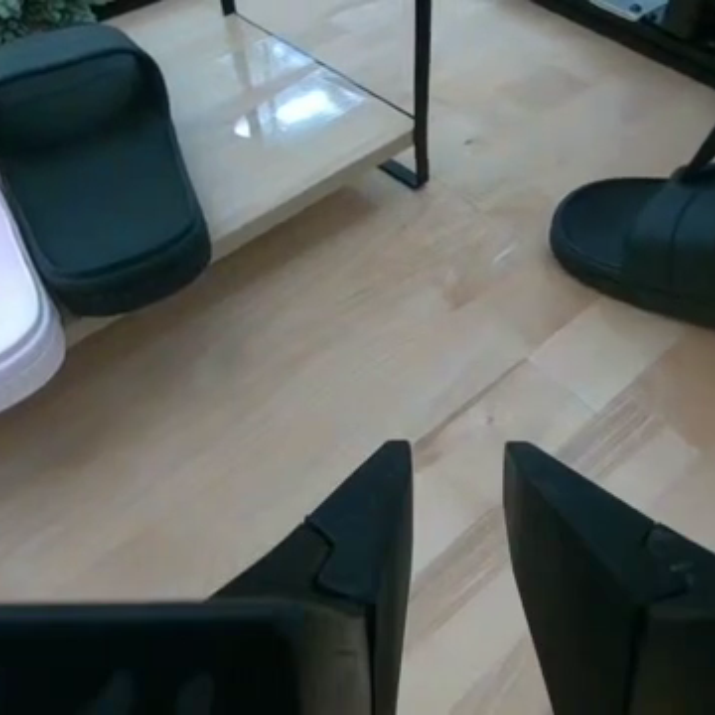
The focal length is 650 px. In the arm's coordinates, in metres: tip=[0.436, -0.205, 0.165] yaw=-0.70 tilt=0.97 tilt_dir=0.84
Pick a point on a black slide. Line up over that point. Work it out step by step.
Black slide: at (70, 102)
Going straight down, the gripper lands at: (413, 670)
Gap right in the picture ≈ -0.173 m
Gap up in the picture ≈ 0.241 m
Picture right, in the arm's axes = (cos(yaw), sin(yaw)) = (cos(-0.70), sin(-0.70)) = (0.765, -0.644)
Picture up, in the arm's axes = (-sin(yaw), cos(yaw)) = (0.644, 0.765)
Move = gap right × picture right + gap up × picture up = -0.173 × (0.765, -0.644) + 0.241 × (0.644, 0.765) = (0.023, 0.296) m
Goal = tip + move = (0.436, -0.205) + (0.023, 0.296) = (0.459, 0.091) m
Length of the move = √(0.023² + 0.296²) = 0.297 m
Lined up before moving (within 0.02 m)? 0.297 ≥ 0.02, so no
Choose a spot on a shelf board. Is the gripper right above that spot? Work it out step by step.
Shelf board: at (286, 130)
Going straight down, the gripper lands at: (413, 670)
Gap right in the picture ≈ -0.075 m
Gap up in the picture ≈ 0.288 m
Picture right, in the arm's axes = (cos(yaw), sin(yaw)) = (cos(-0.70), sin(-0.70)) = (0.765, -0.644)
Picture up, in the arm's axes = (-sin(yaw), cos(yaw)) = (0.644, 0.765)
Move = gap right × picture right + gap up × picture up = -0.075 × (0.765, -0.644) + 0.288 × (0.644, 0.765) = (0.128, 0.269) m
Goal = tip + move = (0.436, -0.205) + (0.128, 0.269) = (0.564, 0.064) m
Length of the move = √(0.128² + 0.269²) = 0.298 m
Lined up (within 0.02 m)? 0.298 ≥ 0.02, so no
